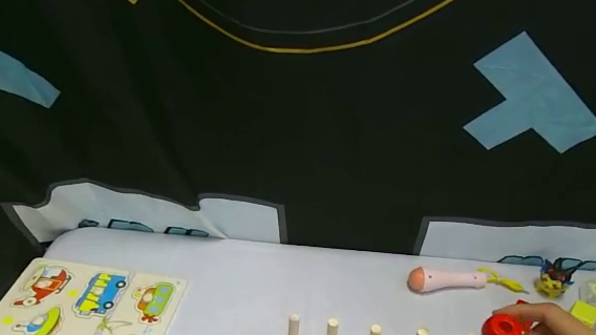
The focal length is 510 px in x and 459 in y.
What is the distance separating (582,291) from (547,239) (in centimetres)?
9.4

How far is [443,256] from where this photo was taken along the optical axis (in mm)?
750

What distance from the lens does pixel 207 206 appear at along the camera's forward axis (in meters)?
0.74

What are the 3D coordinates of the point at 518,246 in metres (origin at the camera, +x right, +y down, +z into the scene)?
(0.322, 0.128, 0.723)

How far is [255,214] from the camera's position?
72.7cm

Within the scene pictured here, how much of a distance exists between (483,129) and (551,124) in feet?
0.22

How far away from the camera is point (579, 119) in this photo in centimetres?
52.6

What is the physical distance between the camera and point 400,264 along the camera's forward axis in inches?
28.66

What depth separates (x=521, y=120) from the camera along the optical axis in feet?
1.76

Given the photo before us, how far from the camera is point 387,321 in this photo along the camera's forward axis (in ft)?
2.20

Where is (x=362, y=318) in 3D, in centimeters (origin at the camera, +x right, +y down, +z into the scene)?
(8.8, 23.0, 67.0)

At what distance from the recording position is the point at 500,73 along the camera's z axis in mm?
505

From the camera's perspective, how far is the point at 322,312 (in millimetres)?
669

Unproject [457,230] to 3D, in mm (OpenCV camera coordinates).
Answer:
(231, 102, 722)
